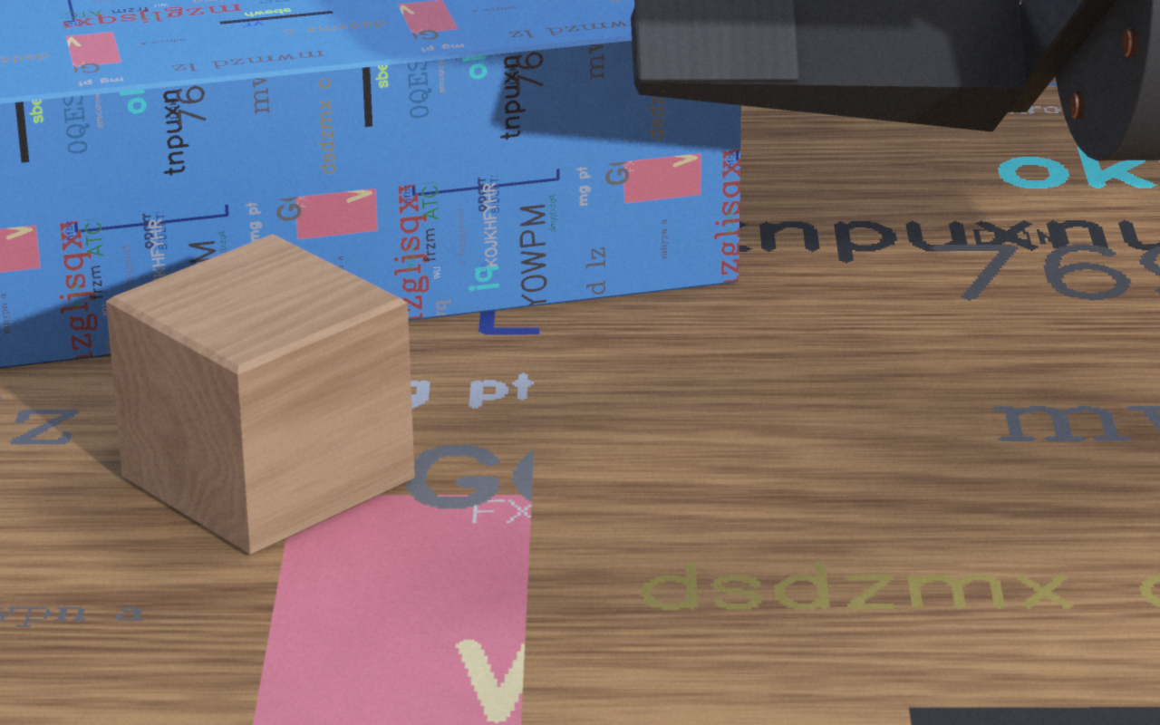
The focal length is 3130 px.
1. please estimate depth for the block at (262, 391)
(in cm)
56.4
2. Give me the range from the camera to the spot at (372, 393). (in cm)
58.5
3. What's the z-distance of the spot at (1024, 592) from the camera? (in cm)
56.5
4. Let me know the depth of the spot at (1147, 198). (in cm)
71.0
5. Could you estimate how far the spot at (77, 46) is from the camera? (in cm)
63.9
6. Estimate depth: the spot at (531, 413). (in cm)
62.5
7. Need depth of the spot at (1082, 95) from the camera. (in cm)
58.2
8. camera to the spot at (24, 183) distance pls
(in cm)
62.5
